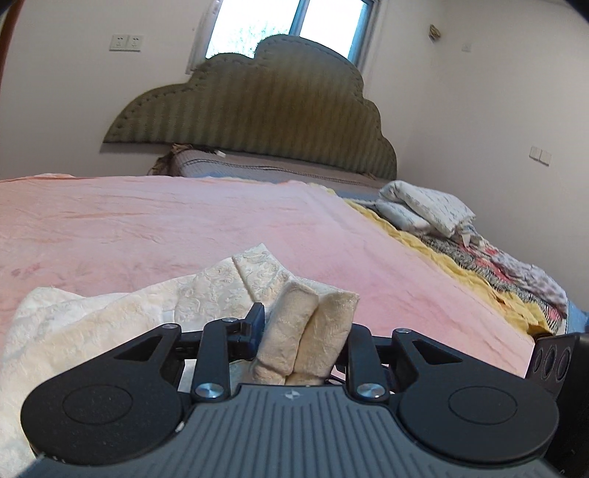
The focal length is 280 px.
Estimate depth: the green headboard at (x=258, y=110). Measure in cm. 136.6 cm
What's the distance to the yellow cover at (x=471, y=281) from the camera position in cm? 56.9 cm
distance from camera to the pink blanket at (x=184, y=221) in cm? 42.5 cm
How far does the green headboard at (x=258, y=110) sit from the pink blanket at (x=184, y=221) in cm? 117.5 cm
